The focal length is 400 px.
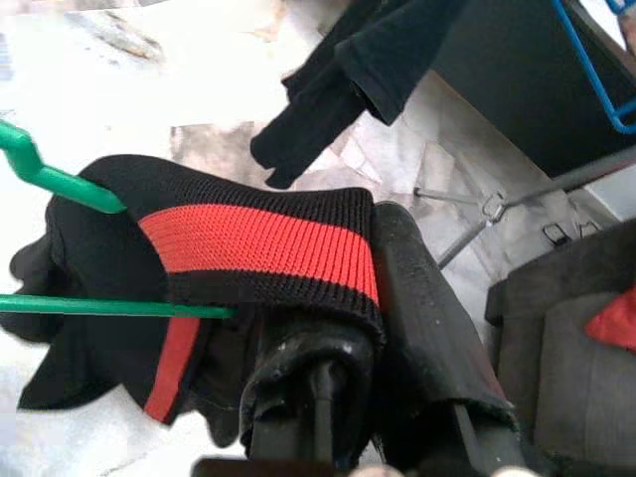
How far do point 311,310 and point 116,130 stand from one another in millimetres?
890

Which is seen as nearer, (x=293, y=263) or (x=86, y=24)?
(x=293, y=263)

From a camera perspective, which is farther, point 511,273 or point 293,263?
point 511,273

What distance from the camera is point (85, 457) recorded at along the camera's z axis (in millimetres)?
611

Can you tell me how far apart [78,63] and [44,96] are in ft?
0.36

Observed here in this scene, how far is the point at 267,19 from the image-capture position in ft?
3.72

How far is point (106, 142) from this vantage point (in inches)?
31.39

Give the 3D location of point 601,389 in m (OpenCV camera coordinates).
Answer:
(0.543, 0.295, 0.762)

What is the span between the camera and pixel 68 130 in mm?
770

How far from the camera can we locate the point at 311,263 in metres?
0.06

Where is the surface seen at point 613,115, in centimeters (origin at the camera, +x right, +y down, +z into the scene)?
(38.6, -15.7, 52.0)

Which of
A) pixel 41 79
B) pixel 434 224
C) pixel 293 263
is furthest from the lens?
pixel 434 224

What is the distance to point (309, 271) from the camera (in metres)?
0.06

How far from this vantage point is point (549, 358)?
876 millimetres

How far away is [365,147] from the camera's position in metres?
1.17

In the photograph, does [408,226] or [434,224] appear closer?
[408,226]

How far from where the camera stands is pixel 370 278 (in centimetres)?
6.2

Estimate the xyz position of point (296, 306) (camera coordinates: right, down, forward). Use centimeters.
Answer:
(-0.3, 1.1, 6.0)

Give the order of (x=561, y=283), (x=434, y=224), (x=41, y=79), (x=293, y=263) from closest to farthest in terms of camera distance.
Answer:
1. (x=293, y=263)
2. (x=41, y=79)
3. (x=561, y=283)
4. (x=434, y=224)

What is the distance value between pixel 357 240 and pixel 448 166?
4.409 ft

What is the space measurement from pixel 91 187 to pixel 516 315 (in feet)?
3.63

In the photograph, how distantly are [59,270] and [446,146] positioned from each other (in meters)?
1.31

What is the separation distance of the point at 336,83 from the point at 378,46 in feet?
0.33
